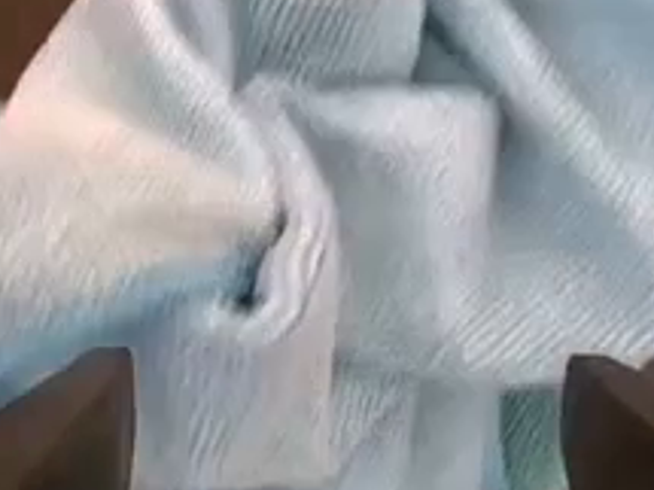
Query: Point (314,114) — depth? (Unit: meters) Answer in JSON.
Result: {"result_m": 0.173}
Query: Please report how much more distance separates the camera from point (415,171) than from point (625,479). (Unit: meters) Answer in JSON.
Result: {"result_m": 0.079}
Query: Which of these is closer to the viewer: point (652,245) or point (314,351)? Answer in JSON.
Result: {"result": "point (314,351)"}
Query: Which of point (515,68) and point (117,199) is the camera farther from? Answer in JSON.
Result: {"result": "point (515,68)"}
Query: How far are point (415,171) and point (625,479) from each other? (Unit: meters) Answer in JSON.
Result: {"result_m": 0.087}
